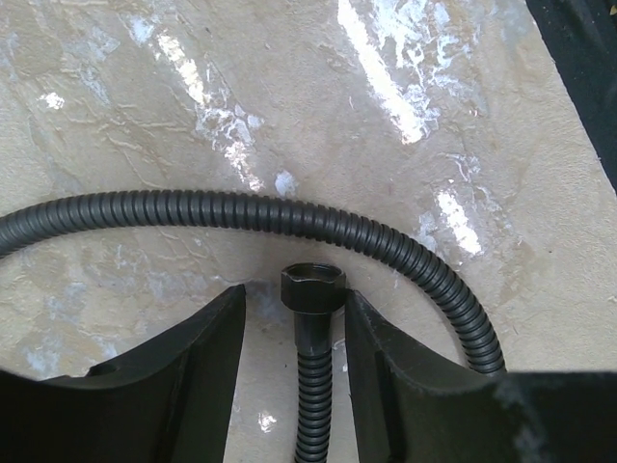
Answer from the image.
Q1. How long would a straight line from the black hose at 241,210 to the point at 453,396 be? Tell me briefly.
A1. Just about 10.9 centimetres.

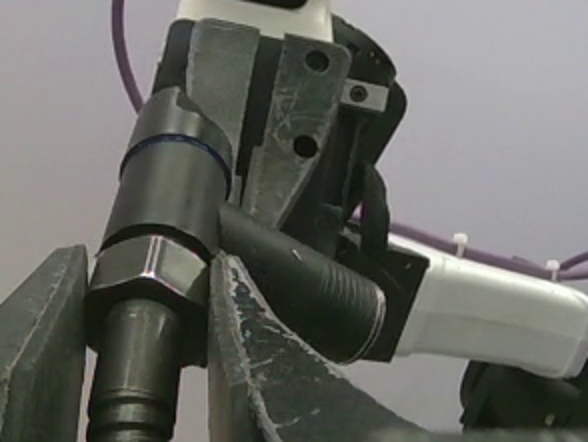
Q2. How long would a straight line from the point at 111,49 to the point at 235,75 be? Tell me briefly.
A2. Just about 69.2 centimetres.

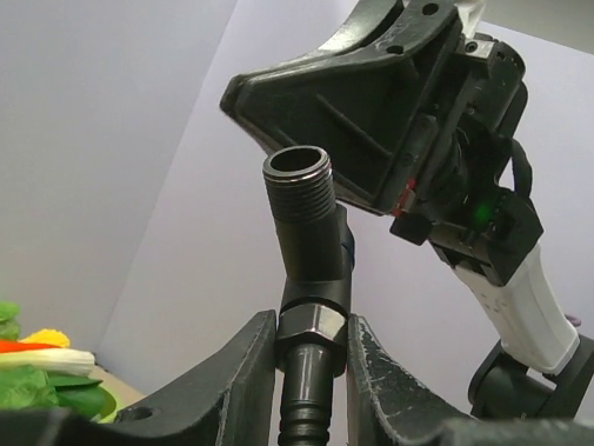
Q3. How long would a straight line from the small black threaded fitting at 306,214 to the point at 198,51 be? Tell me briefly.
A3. Just about 94.1 centimetres.

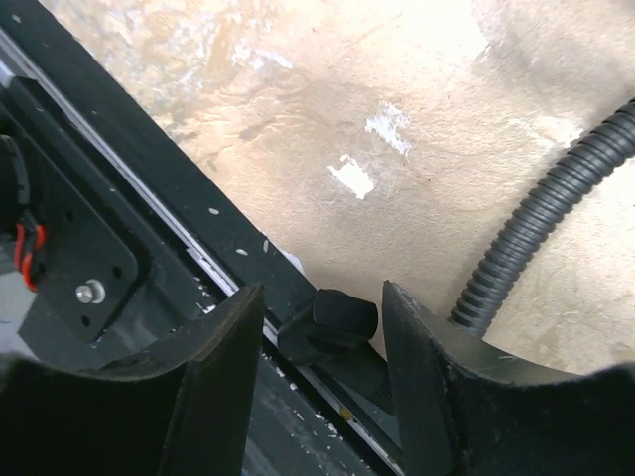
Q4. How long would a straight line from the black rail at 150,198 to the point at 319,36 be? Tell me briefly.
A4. Just about 11.8 centimetres.

